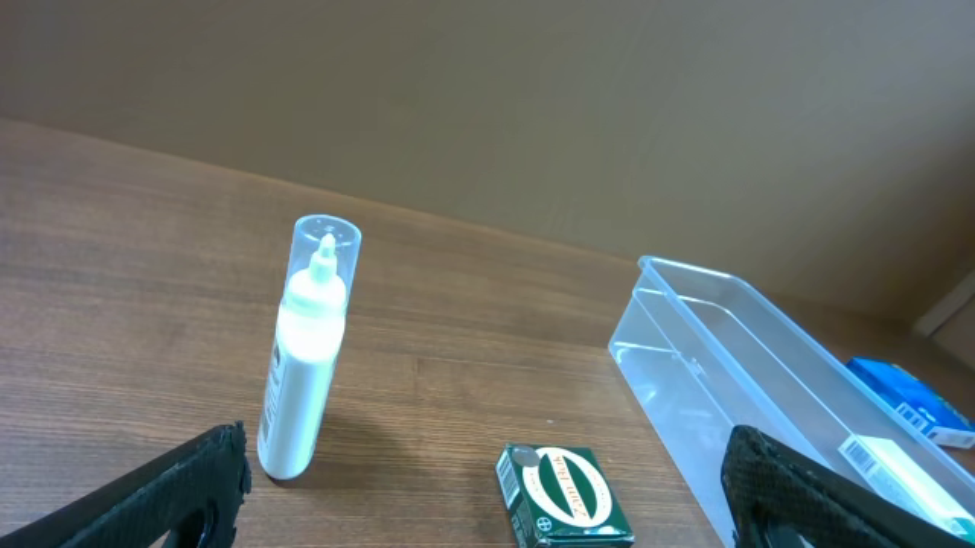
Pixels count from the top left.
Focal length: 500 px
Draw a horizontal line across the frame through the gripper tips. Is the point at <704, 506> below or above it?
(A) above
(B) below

(B) below

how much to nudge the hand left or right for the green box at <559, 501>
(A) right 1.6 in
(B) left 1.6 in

(A) right 1.6 in

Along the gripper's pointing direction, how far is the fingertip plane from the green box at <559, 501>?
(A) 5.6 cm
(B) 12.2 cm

(B) 12.2 cm

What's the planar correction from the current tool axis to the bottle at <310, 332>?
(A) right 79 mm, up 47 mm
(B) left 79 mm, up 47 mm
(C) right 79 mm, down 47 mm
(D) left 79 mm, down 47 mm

(D) left 79 mm, down 47 mm

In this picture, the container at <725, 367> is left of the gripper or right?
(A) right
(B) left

(A) right

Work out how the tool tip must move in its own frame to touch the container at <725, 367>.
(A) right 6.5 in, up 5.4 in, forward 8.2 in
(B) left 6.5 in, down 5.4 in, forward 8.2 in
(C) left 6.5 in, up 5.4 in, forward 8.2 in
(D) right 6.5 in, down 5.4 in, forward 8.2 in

(D) right 6.5 in, down 5.4 in, forward 8.2 in

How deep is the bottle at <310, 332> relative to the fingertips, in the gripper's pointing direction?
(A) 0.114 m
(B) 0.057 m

(A) 0.114 m

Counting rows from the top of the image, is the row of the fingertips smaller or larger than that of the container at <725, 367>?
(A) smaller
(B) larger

(B) larger

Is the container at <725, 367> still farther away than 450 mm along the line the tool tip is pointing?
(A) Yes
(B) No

(B) No

